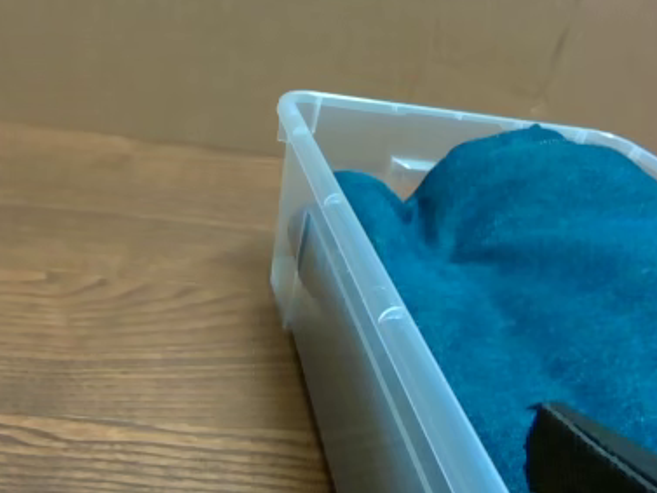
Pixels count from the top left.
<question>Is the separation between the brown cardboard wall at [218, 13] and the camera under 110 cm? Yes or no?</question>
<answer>yes</answer>
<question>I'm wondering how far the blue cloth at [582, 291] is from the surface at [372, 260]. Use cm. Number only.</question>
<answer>10.9</answer>
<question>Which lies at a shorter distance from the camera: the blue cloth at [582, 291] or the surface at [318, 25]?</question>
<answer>blue cloth at [582, 291]</answer>
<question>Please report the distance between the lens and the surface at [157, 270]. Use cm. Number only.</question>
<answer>40.2</answer>
